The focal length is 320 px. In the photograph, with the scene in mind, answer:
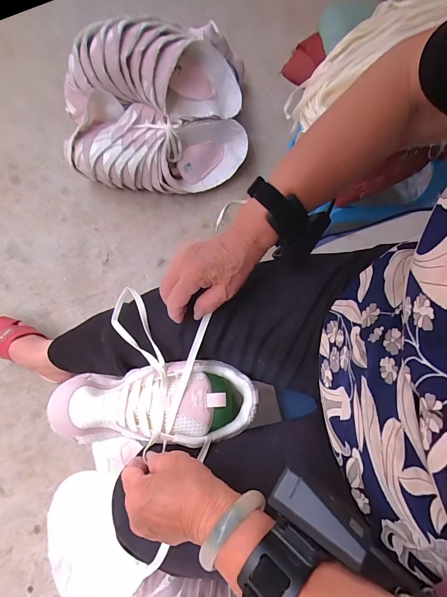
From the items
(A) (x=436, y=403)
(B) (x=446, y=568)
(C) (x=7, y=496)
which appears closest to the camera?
(A) (x=436, y=403)

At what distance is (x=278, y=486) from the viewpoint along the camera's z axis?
0.790ft

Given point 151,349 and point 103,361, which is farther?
point 103,361

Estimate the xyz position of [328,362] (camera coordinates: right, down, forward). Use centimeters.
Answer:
(10.7, 6.5, 33.3)

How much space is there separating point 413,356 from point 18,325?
72.8 centimetres

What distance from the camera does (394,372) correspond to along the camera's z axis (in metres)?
0.27

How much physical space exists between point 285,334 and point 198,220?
1.765ft

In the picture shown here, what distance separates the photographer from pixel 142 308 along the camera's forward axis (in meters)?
0.42

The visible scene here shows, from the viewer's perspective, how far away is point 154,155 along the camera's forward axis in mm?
731

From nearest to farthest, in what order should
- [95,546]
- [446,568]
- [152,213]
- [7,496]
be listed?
[446,568] → [95,546] → [7,496] → [152,213]

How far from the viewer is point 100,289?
793 mm

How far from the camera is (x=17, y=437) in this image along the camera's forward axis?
677 mm

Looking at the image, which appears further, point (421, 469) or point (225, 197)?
point (225, 197)

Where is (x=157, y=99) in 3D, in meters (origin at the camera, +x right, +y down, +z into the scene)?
(-0.145, -0.433, 0.709)

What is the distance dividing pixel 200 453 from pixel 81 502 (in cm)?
26.3

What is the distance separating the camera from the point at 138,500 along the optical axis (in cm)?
27.1

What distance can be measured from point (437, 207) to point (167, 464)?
305 mm

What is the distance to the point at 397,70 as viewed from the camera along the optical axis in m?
0.28

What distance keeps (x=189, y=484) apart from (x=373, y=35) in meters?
0.70

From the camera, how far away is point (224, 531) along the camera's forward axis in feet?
0.80

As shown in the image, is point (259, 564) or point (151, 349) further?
point (151, 349)

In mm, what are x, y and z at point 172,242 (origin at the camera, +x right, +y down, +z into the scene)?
(-129, -143, 824)

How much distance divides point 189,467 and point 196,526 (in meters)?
0.04
